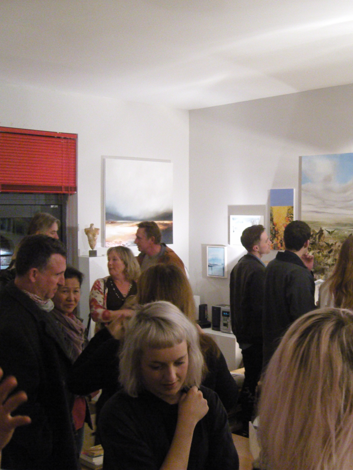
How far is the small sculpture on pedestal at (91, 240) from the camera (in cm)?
583.0
